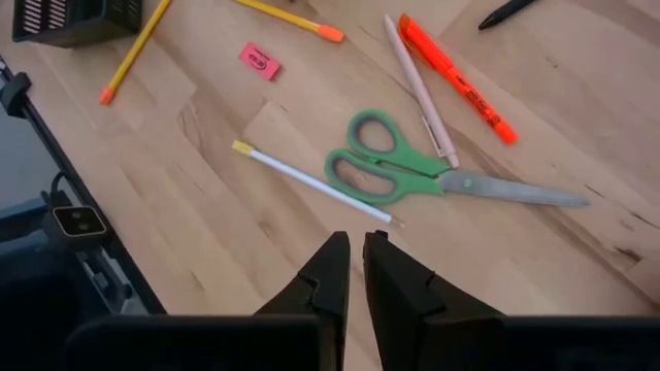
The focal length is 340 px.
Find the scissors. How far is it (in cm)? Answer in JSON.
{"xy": [431, 178], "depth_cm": 26.8}
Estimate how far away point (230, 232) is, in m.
0.338
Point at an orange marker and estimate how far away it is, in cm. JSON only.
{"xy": [416, 37], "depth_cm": 27.5}
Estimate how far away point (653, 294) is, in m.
0.220
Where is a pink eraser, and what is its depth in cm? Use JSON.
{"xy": [258, 60], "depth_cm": 32.9}
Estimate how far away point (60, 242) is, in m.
0.349
